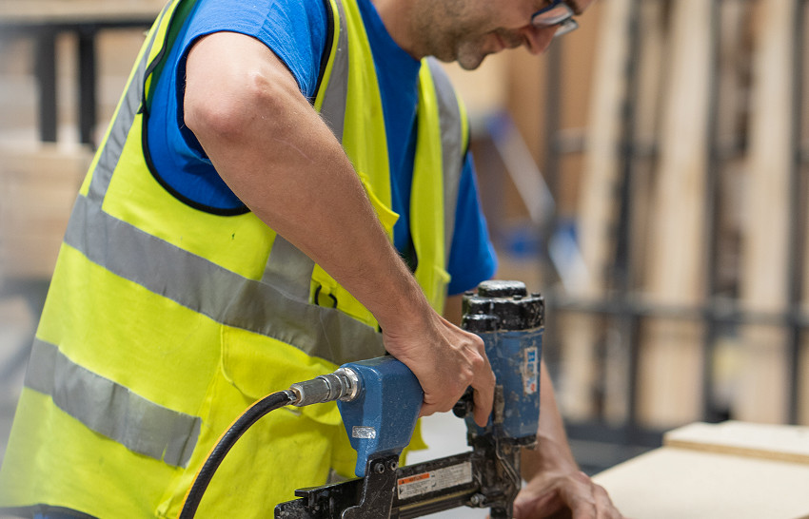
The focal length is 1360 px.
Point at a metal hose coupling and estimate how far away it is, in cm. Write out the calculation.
Pixel: (327, 388)
Edge pixels: (294, 394), (359, 381)
Apparent size = sqrt((359 - 294)**2 + (394 - 381)**2) = 66 px
True size ~ 5.9 cm
Depth = focal length * true size / apparent size = 1360 * 5.9 / 66 = 121.6 cm
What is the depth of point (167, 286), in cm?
129.0
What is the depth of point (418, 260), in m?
1.494
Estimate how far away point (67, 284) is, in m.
1.353
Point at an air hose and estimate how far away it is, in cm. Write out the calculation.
Pixel: (259, 410)
Edge pixels: (177, 516), (348, 368)
Apparent size = sqrt((348 - 177)**2 + (516 - 368)**2) = 226 px
True size ~ 19.9 cm
Depth = focal length * true size / apparent size = 1360 * 19.9 / 226 = 119.8 cm
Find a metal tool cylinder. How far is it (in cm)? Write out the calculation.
Pixel: (509, 355)
Edge pixels: (500, 280), (519, 444)
Apparent size = sqrt((519 - 500)**2 + (444 - 280)**2) = 165 px
True size ~ 16.7 cm
Depth = focal length * true size / apparent size = 1360 * 16.7 / 165 = 137.6 cm
